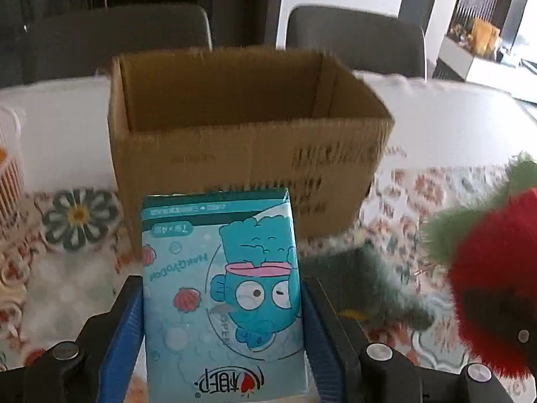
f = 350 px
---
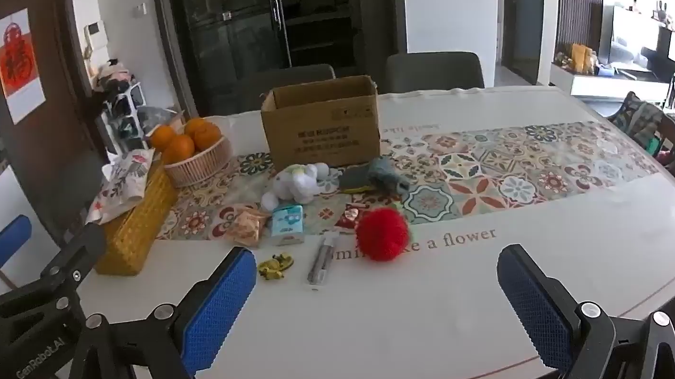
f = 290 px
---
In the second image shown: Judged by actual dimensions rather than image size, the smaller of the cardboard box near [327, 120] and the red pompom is the red pompom.
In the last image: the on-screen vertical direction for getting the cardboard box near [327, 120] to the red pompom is down
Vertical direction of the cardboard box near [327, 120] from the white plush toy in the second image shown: up
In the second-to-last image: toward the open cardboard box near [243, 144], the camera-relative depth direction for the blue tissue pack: farther
